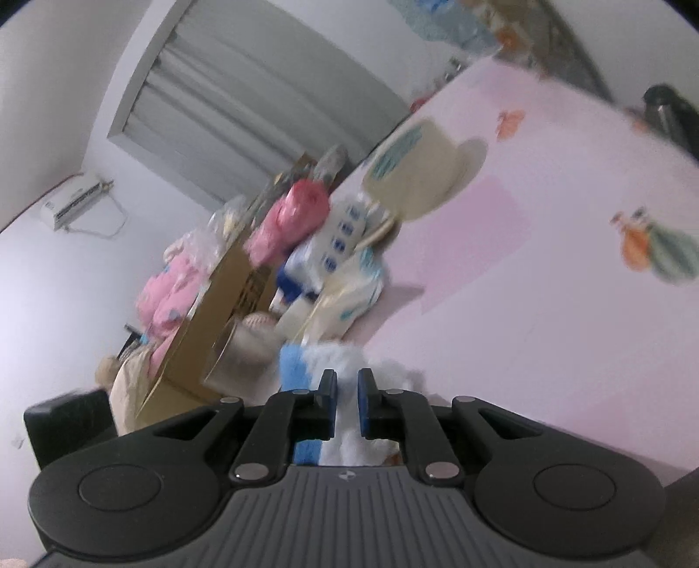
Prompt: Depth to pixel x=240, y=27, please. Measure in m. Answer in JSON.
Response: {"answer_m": 2.037}

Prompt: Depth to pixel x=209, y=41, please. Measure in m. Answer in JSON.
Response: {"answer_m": 2.103}

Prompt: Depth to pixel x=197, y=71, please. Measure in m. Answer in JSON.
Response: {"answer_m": 2.298}

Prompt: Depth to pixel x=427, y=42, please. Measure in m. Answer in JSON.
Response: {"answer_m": 1.883}

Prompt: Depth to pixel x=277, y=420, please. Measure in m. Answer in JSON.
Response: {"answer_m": 0.077}

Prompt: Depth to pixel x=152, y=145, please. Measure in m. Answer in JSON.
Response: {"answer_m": 2.765}

